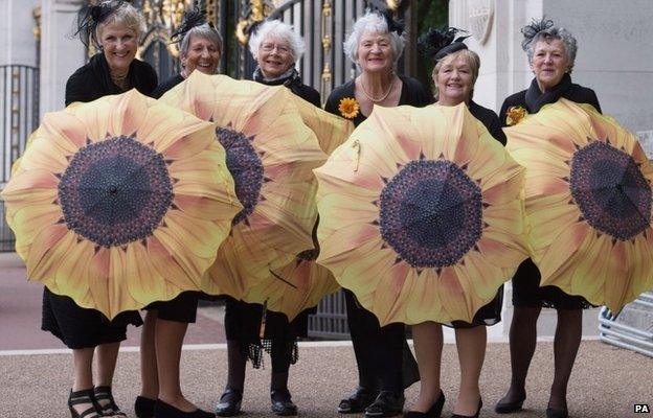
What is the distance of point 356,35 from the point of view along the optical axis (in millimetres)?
9714

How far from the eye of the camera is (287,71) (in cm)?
984

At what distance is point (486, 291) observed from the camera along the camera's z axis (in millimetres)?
8282

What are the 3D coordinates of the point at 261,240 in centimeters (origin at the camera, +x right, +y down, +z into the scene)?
(-26, 13, 853)

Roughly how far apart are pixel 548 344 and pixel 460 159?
491 centimetres

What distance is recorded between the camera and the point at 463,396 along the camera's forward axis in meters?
8.81

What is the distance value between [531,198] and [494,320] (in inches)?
27.5

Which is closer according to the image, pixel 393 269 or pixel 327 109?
pixel 393 269

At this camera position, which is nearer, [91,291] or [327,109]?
[91,291]

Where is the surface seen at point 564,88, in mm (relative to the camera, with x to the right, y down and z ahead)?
(1045, -531, 9519)

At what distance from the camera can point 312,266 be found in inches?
357

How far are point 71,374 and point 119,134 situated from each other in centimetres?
359

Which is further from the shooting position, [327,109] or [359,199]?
[327,109]

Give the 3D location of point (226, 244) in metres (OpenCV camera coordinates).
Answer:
(-0.39, 0.14, 8.52)

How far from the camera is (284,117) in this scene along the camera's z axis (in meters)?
8.74

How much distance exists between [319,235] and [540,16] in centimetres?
582

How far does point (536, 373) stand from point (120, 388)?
2.24 meters

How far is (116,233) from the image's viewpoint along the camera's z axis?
320 inches

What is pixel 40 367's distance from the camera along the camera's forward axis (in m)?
12.0

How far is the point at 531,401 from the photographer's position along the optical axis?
33.7 feet

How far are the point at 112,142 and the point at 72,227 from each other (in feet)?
1.22
